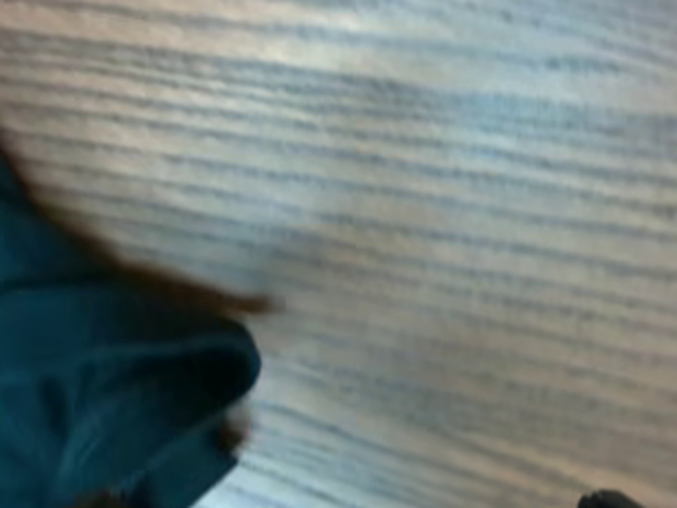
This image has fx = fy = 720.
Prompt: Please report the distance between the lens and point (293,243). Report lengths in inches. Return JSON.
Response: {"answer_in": 8.6}

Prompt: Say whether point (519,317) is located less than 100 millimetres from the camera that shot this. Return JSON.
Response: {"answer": false}

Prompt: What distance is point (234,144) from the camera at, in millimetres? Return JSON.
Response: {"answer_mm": 216}

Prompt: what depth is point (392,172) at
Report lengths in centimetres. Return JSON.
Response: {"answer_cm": 21.5}

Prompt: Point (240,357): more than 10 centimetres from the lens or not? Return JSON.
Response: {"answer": true}

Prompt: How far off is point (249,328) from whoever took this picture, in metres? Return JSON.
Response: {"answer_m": 0.224}

